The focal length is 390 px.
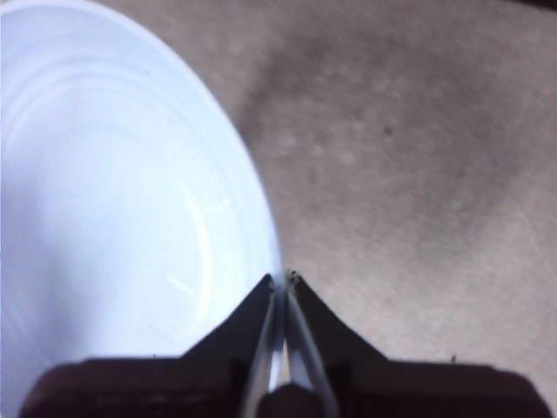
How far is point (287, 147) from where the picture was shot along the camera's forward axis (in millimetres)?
318

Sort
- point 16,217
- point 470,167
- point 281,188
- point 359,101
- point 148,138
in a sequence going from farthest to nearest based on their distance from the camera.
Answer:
1. point 281,188
2. point 359,101
3. point 470,167
4. point 16,217
5. point 148,138

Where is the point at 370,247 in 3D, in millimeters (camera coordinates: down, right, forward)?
(30, 64, 296)

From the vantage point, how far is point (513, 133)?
257mm

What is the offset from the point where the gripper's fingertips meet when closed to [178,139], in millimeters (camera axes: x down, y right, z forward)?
(-57, -48, 44)

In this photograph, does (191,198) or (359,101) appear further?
(359,101)

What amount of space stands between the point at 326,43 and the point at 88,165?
0.200m

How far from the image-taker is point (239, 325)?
0.307ft

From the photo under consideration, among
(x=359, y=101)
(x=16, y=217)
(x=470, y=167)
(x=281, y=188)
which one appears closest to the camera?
(x=16, y=217)

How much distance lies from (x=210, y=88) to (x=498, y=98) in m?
0.224

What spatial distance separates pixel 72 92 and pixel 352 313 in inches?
9.27

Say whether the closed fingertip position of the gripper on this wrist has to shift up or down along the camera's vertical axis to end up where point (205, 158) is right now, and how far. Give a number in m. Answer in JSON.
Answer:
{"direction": "up", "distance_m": 0.048}

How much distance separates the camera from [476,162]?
10.47 inches

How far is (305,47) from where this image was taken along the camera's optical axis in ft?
1.012

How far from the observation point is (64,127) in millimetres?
186

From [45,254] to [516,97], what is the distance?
0.964 ft

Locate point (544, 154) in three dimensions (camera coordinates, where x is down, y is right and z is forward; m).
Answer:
(-0.034, 0.165, 0.251)

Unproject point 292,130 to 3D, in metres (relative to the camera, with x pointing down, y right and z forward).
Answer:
(-0.063, 0.006, 0.316)

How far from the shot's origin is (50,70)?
17.4cm

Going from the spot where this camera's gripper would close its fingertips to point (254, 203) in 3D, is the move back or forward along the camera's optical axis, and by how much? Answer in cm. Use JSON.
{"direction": "forward", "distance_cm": 3.9}

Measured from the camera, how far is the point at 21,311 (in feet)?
0.676

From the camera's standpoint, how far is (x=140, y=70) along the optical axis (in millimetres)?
168

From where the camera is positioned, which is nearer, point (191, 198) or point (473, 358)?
point (191, 198)

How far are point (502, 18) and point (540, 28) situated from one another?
0.024m

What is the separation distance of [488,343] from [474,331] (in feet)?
0.037

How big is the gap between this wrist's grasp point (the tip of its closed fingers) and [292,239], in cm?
18.7
